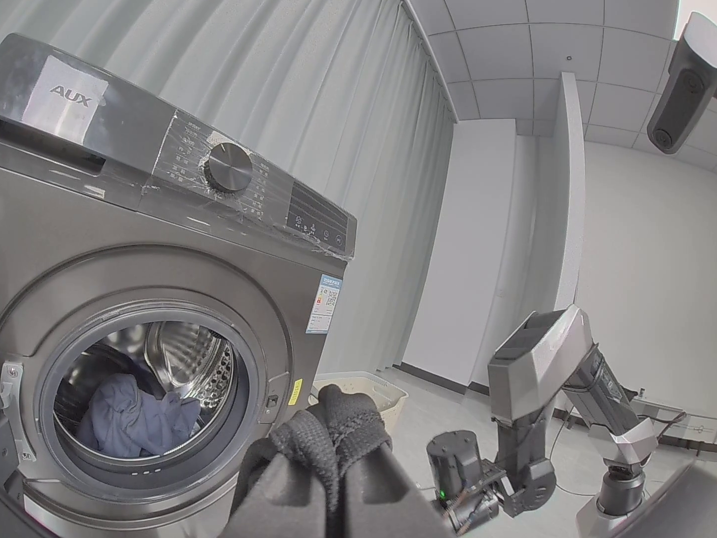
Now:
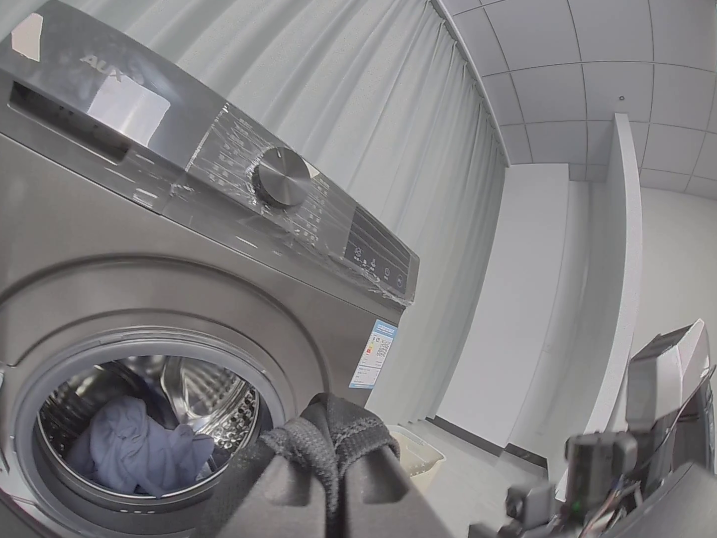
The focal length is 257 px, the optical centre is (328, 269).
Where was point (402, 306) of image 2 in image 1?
[343, 261]
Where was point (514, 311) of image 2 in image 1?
[466, 260]
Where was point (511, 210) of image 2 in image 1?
[460, 165]
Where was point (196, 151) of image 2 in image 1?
[157, 156]
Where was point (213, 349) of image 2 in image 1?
[190, 312]
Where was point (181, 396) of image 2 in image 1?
[164, 368]
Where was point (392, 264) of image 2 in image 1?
[330, 226]
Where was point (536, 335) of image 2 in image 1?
[488, 281]
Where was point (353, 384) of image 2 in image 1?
[308, 330]
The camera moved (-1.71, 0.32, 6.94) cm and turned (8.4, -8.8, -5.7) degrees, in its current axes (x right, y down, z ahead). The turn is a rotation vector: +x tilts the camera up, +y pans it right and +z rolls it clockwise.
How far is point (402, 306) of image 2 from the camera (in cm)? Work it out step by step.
In image 1: (343, 261)
Lens distortion: small
Without the rotation = (343, 261) rotated by (-8.4, 8.8, 5.7) degrees = (382, 303)
Disparity in x = 382 − 402 = -20 px
Pixels from centre = 382 − 328 = 54 px
Depth = (focal length × move right − pixels from centre × move ahead) / disparity = (257 × (-1.71) − 54 × 6.94) / (-20) = (-439.47 − 374.76) / (-20) = -814.23 / (-20) = 40.7 cm
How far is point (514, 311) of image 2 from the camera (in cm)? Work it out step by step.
In image 1: (466, 260)
Lens distortion: too large to triangulate
Depth by eye ≈ 204.4 cm
